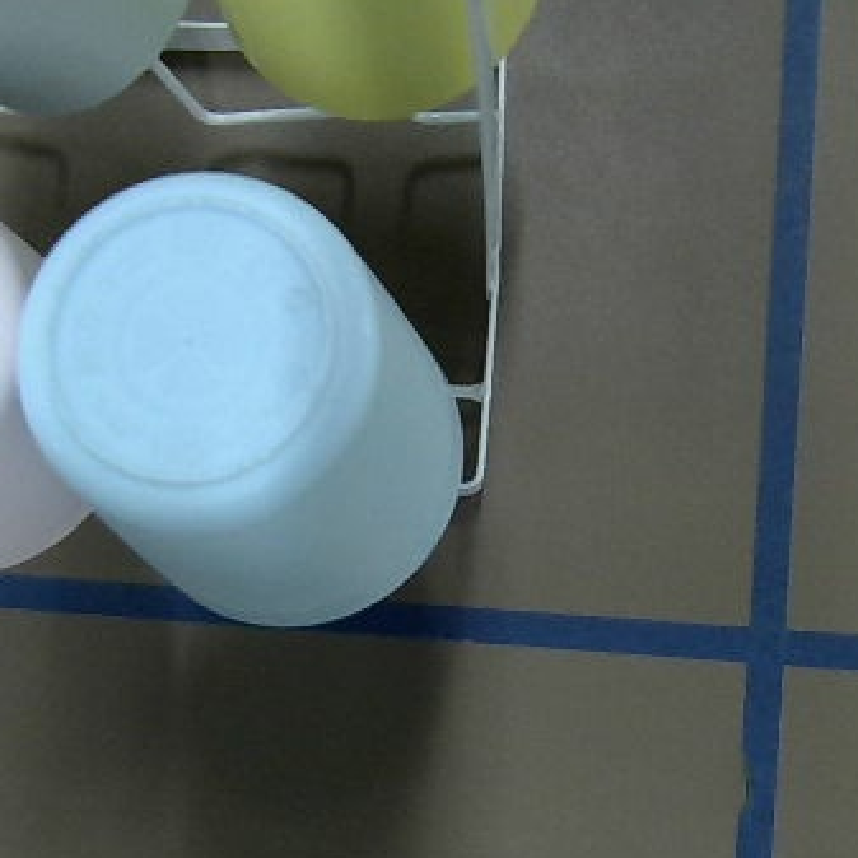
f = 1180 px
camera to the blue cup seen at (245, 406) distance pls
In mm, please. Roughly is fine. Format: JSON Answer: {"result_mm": 176}
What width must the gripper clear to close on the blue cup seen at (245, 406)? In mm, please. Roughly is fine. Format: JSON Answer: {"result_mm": 57}
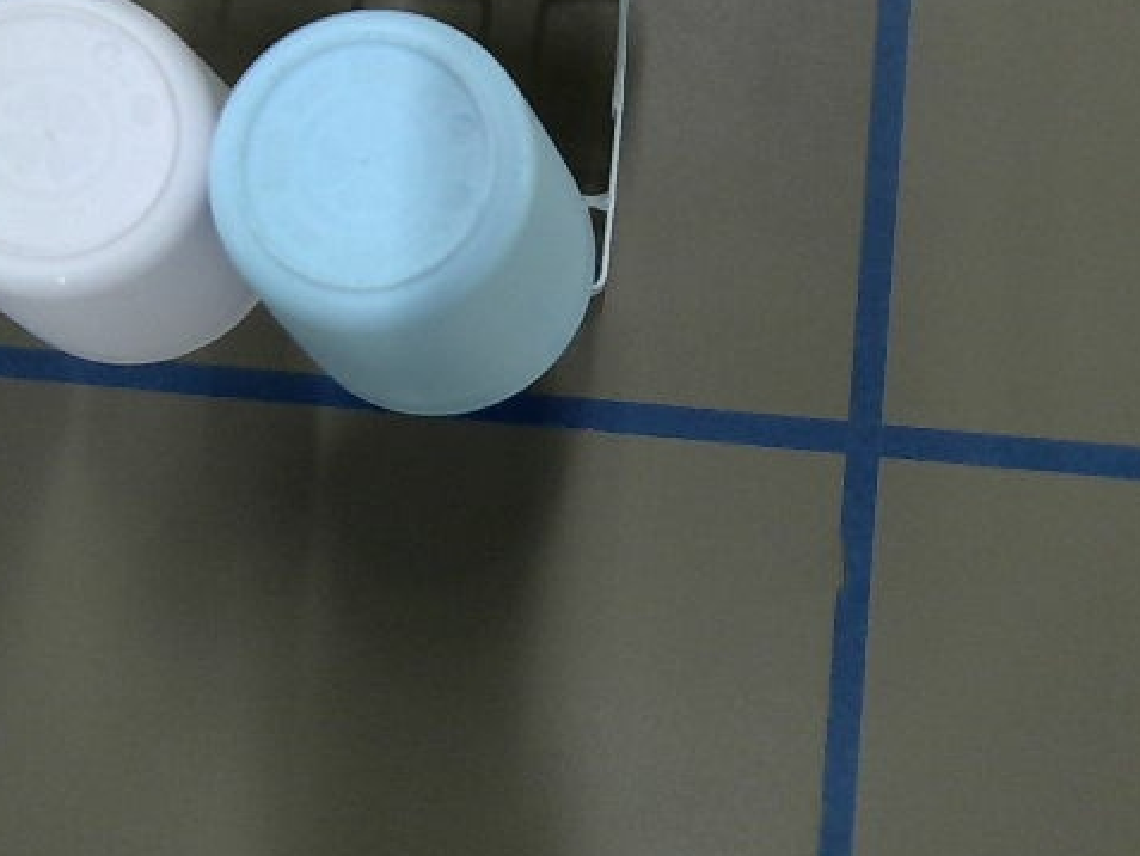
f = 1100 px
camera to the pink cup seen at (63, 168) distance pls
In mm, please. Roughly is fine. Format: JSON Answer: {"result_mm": 192}
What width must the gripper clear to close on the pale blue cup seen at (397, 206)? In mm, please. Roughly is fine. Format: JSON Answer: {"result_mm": 56}
